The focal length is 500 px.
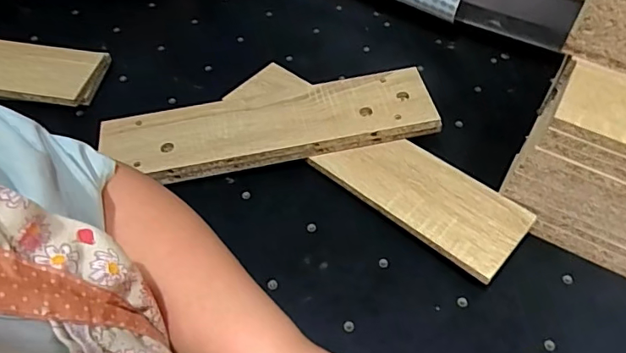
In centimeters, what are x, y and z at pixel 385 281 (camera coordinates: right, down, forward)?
(7.1, 10.3, 49.5)

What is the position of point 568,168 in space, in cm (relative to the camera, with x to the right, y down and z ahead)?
(23.4, -0.7, 46.1)

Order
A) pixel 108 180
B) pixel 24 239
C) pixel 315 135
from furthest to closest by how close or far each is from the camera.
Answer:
pixel 315 135, pixel 108 180, pixel 24 239

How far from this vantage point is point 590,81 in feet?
1.519

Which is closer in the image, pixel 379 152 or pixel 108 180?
pixel 108 180

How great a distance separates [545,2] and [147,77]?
1.746ft

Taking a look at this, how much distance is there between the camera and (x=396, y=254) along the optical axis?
0.510 metres

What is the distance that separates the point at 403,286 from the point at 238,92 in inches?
12.16

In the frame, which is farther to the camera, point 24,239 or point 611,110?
point 611,110

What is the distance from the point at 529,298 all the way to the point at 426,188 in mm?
145

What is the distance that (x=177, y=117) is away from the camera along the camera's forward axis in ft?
1.904

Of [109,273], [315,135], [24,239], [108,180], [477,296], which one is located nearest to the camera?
[24,239]

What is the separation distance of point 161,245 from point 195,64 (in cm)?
43.4

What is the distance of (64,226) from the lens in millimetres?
259

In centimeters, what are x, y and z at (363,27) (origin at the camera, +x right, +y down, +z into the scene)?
(7.8, -23.0, 77.8)

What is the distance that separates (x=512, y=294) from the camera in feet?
1.601

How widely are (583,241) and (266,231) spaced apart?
1.052 ft

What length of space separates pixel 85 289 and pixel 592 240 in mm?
460

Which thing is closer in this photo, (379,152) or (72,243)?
(72,243)

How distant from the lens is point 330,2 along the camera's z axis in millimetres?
822

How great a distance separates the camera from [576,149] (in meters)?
0.445

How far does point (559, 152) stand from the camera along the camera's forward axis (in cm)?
45.6

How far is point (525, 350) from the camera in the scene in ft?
1.496
